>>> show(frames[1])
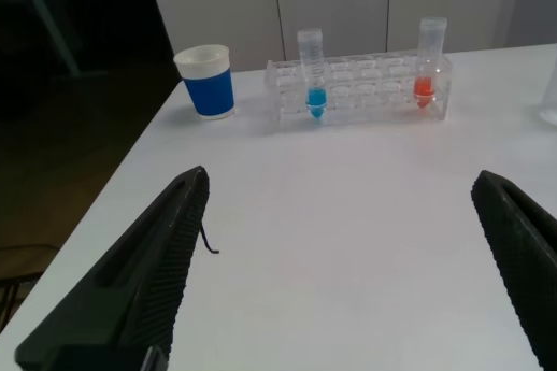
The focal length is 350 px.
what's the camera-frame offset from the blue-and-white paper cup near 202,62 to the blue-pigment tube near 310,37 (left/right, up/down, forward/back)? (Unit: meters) right: 0.145, up: 0.021, back: 0.030
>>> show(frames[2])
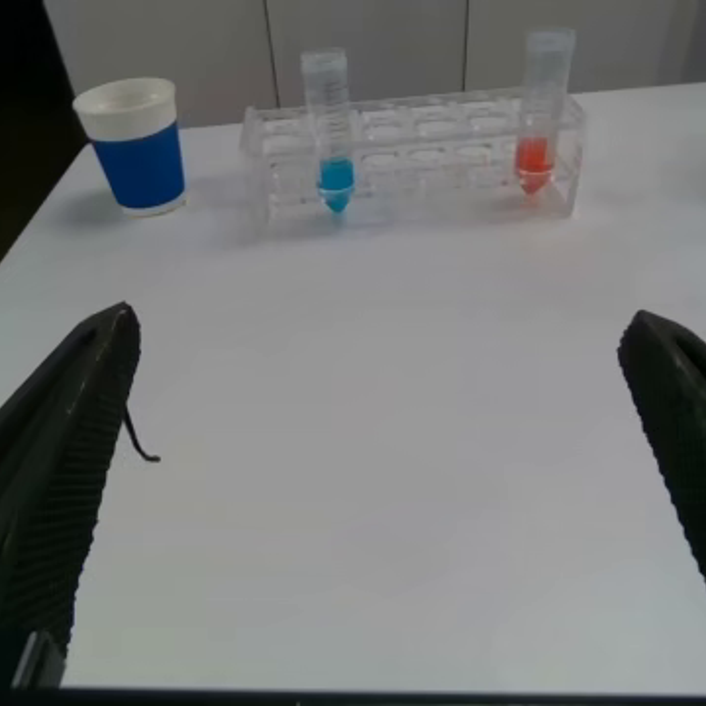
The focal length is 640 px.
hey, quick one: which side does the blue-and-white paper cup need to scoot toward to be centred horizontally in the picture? right
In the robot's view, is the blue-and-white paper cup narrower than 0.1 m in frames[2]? Yes.
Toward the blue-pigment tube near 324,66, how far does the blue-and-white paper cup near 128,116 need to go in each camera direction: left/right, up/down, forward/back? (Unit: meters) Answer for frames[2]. right: 0.144, up: 0.023, back: 0.032
